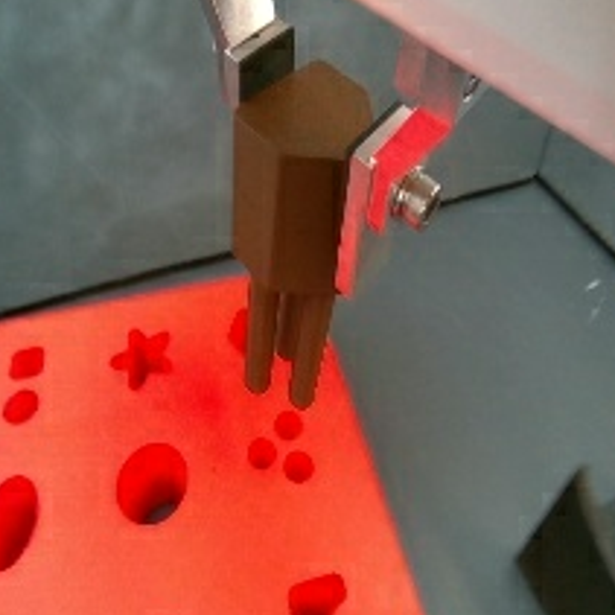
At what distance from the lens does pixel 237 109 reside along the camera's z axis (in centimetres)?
13.0

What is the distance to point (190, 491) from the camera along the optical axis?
0.225 metres

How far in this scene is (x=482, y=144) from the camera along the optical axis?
0.467m

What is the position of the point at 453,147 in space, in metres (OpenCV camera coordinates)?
(0.142, -0.118, 0.455)

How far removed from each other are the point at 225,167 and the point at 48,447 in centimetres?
22.9

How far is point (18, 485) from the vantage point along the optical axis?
0.731 ft

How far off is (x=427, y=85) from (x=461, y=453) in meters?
0.243

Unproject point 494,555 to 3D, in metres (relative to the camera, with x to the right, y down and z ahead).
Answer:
(0.109, 0.109, 0.273)

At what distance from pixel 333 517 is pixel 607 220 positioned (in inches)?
14.89

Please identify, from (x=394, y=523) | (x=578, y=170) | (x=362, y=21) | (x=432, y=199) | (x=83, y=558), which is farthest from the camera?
(x=578, y=170)

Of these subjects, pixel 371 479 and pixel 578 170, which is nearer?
pixel 371 479

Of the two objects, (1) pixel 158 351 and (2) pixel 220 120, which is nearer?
(1) pixel 158 351

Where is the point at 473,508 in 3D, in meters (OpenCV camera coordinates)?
(0.103, 0.094, 0.289)

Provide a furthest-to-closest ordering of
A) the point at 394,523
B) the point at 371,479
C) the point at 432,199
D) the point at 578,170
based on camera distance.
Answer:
1. the point at 578,170
2. the point at 394,523
3. the point at 371,479
4. the point at 432,199

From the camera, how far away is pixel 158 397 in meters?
0.254

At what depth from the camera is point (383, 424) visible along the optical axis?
0.319 metres

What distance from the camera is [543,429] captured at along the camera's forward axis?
32.6 cm

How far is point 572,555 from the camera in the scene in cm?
23.2

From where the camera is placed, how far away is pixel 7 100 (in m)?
0.336

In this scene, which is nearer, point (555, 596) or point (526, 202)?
point (555, 596)

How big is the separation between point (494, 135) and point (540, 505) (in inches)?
11.29

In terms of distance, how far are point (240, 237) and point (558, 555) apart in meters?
0.209

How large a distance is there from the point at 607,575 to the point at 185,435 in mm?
207
